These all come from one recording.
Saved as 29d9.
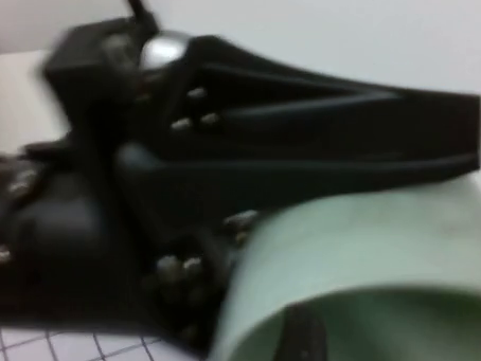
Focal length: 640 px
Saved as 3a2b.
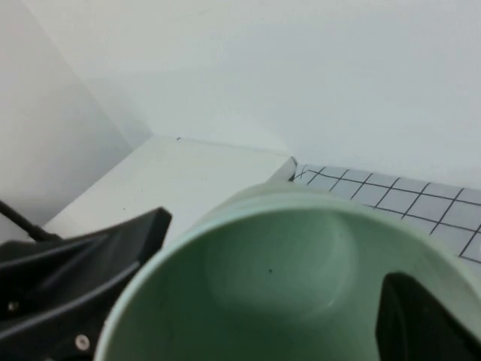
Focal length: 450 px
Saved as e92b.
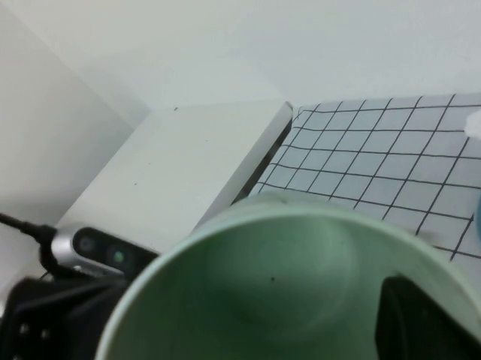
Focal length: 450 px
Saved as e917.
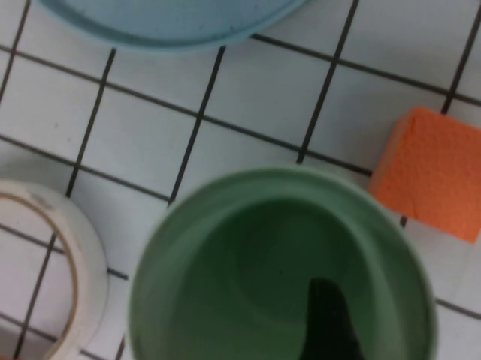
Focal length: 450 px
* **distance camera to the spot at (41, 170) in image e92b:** 48 inches
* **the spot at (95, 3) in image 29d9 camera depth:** 50 inches
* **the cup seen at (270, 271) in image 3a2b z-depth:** 7 inches
